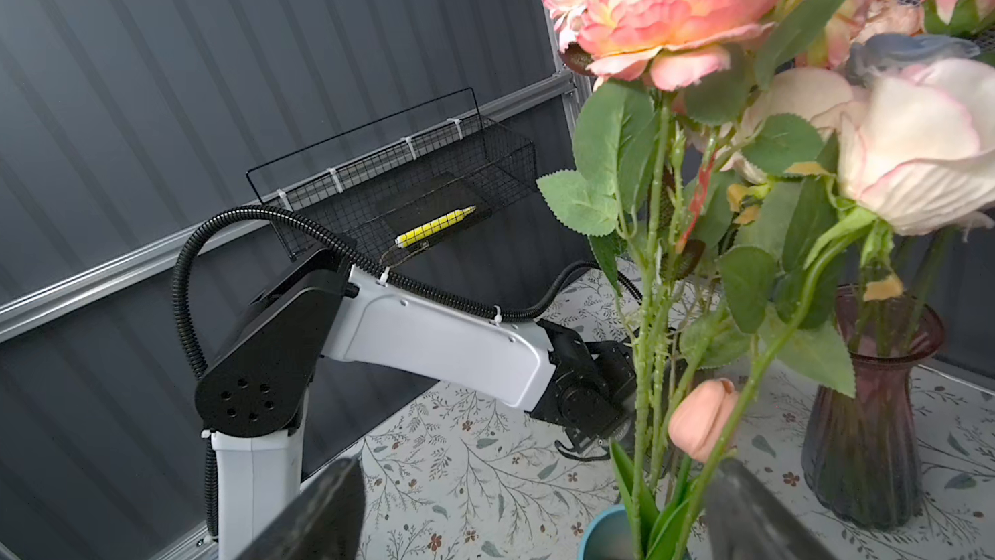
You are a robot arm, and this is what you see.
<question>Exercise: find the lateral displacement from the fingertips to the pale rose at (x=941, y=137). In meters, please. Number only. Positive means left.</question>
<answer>-0.139</answer>
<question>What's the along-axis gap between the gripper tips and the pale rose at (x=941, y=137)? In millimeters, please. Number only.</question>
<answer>92</answer>
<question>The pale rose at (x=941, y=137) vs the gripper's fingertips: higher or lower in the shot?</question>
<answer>higher</answer>
